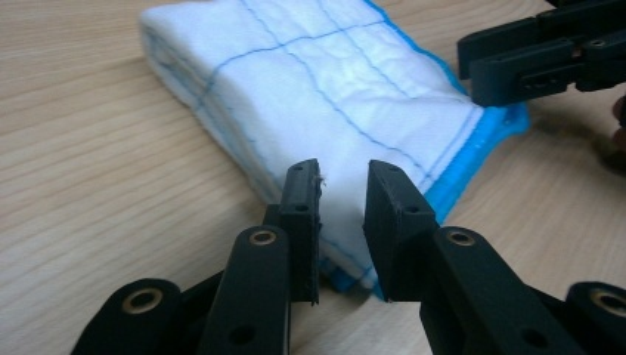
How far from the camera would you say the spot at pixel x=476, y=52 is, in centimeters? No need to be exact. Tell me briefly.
In this image, the depth of the spot at pixel x=476, y=52 is roughly 18 cm.
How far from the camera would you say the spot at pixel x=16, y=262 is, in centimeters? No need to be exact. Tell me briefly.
In this image, the depth of the spot at pixel x=16, y=262 is roughly 9 cm.
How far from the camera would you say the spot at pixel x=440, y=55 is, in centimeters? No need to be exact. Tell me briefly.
In this image, the depth of the spot at pixel x=440, y=55 is roughly 22 cm.
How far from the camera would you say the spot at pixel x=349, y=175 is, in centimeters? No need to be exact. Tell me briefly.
In this image, the depth of the spot at pixel x=349, y=175 is roughly 11 cm.
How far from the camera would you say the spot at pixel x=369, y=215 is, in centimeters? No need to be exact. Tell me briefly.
In this image, the depth of the spot at pixel x=369, y=215 is roughly 9 cm.
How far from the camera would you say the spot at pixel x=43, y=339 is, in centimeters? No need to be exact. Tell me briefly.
In this image, the depth of the spot at pixel x=43, y=339 is roughly 8 cm.
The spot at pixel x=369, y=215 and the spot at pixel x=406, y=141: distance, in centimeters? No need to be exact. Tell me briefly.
From the spot at pixel x=369, y=215 to the spot at pixel x=406, y=141 it is 4 cm.
